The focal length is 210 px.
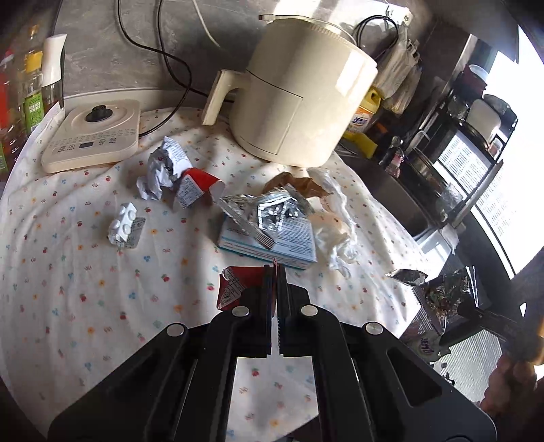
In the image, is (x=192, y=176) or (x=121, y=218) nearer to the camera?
(x=121, y=218)

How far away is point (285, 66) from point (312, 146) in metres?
0.155

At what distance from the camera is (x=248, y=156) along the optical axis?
1.175 feet

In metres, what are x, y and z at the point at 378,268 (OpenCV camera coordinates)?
(0.167, 0.079, 0.290)

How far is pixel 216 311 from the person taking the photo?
165 mm

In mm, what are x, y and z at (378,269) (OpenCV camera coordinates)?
(166, 81, 288)

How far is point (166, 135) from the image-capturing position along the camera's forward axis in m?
0.320

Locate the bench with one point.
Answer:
(85, 289)

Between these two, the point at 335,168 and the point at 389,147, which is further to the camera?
the point at 389,147

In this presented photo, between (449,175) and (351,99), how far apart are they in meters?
0.775

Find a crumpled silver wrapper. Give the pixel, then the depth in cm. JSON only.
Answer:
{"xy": [272, 212], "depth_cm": 22.0}

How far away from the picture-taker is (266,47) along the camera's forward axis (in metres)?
0.256

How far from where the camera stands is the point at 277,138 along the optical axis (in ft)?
1.073

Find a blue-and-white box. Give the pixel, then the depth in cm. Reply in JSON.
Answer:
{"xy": [296, 240], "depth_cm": 23.5}

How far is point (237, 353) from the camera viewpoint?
0.063 metres

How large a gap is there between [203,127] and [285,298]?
375mm

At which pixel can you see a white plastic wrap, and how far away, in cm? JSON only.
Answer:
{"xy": [335, 234], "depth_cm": 26.7}

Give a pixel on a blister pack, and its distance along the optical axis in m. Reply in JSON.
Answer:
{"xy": [124, 227], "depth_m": 0.162}

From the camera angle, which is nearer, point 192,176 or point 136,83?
point 192,176

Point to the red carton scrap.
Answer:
[237, 287]

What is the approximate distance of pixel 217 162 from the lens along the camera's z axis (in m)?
0.301

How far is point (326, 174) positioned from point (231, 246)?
14.7 centimetres

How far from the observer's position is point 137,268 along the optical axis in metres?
0.166
